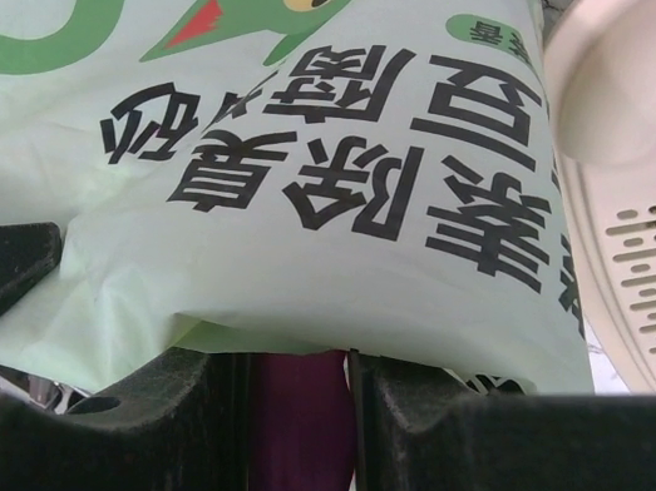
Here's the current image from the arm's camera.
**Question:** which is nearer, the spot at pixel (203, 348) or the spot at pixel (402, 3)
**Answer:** The spot at pixel (203, 348)

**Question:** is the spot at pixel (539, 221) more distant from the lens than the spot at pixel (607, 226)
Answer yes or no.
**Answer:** No

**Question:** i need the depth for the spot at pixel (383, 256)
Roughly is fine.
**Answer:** 9 cm

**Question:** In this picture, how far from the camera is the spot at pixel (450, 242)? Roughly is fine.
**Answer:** 9 cm

